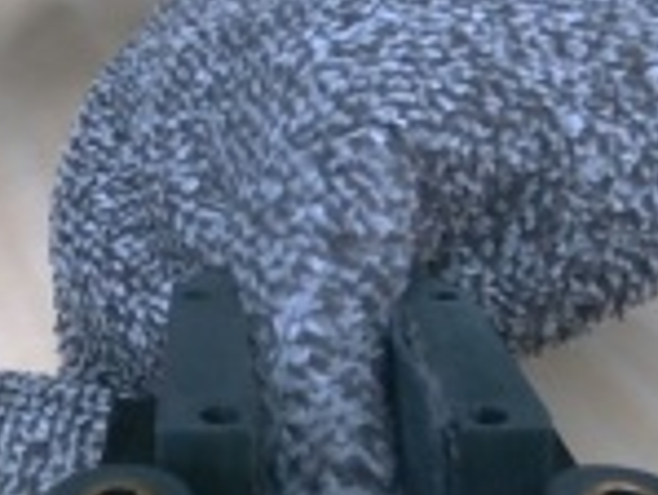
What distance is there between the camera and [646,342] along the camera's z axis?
0.613 feet

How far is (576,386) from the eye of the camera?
0.183 meters

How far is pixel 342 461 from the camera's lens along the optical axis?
0.263 feet

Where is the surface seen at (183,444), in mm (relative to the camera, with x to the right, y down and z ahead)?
(-11, 14, 70)

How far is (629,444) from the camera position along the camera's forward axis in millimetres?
176

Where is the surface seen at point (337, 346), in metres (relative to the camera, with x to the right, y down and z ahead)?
(0.001, 0.009, 0.085)

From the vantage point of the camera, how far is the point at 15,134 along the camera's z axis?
243 millimetres

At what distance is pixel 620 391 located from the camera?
0.596 ft

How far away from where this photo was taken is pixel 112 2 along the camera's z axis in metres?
0.268

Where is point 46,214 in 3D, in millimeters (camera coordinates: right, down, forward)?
(-68, -8, 225)

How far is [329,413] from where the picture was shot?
0.269 ft

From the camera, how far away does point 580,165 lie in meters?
0.103
